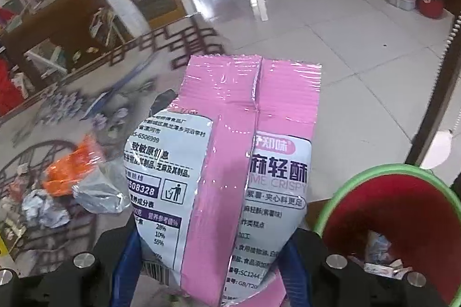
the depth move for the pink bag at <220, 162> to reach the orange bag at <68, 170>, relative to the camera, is farther
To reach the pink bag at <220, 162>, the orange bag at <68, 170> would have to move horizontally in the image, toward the right.
